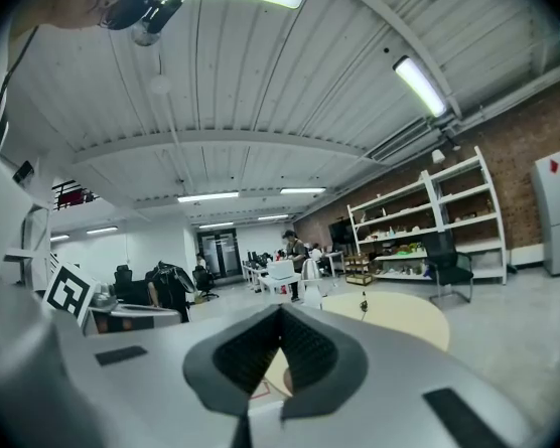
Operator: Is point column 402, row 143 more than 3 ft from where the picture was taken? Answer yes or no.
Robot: yes
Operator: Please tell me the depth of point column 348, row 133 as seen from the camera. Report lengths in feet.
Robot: The distance from the camera to point column 348, row 133 is 7.4 ft.
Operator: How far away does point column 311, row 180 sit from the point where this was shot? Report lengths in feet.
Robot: The camera is separated from point column 311, row 180 by 13.1 ft.
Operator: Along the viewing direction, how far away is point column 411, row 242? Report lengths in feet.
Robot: The z-distance from the camera to point column 411, row 242 is 8.8 ft.
